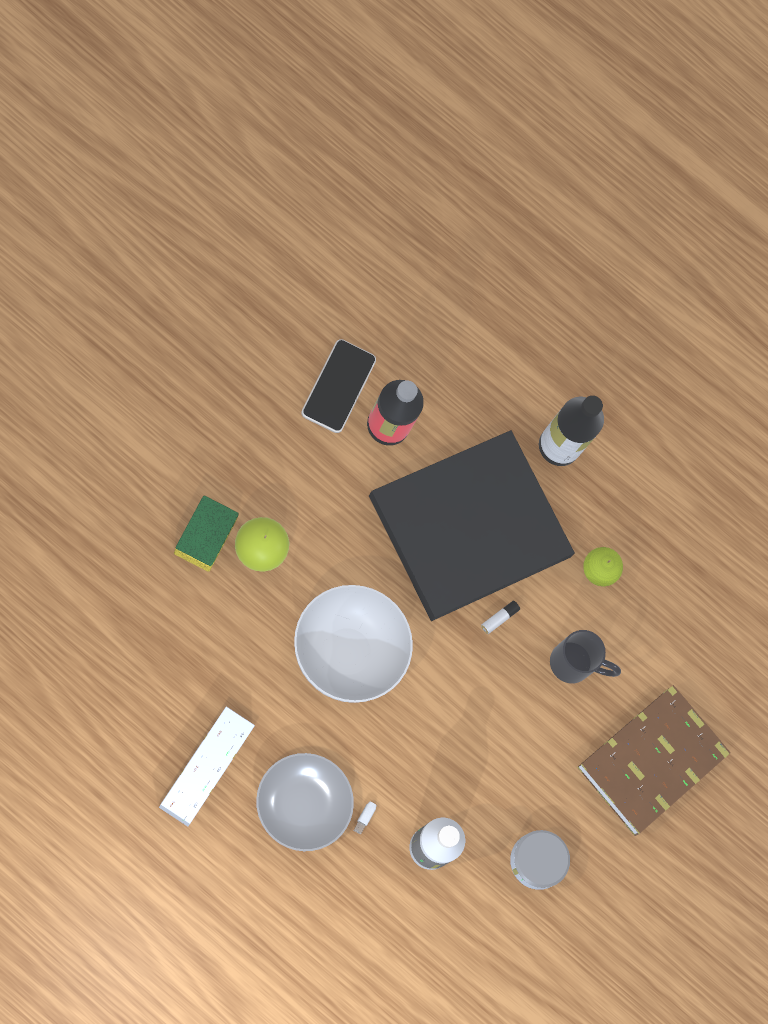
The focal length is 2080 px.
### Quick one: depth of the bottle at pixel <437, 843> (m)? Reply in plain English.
Somewhere near 2.98 m.

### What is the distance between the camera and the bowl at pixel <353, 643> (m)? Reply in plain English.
Looks like 3.16 m.

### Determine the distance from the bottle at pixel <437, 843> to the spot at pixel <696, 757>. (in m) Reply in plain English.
I'd say 0.46 m.

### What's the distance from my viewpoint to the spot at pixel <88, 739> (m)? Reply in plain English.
Maybe 3.06 m.

